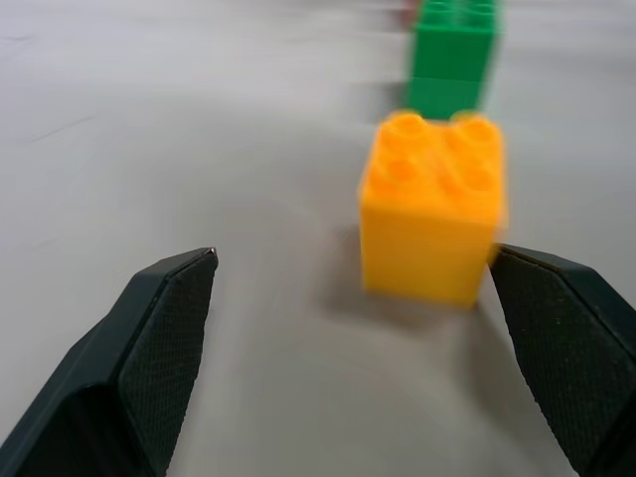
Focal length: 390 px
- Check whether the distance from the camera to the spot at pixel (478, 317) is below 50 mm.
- no
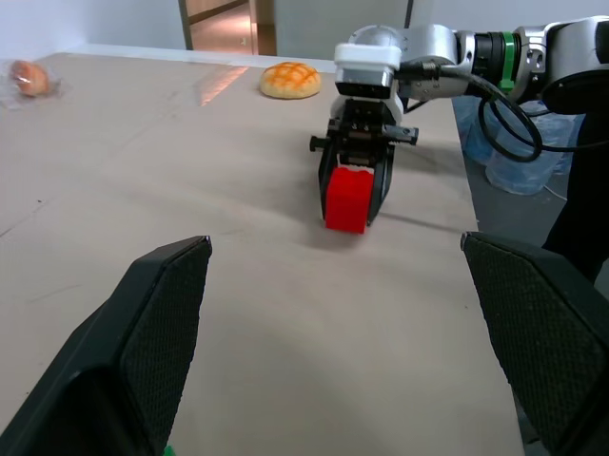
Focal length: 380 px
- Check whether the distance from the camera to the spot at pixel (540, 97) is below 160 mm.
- no
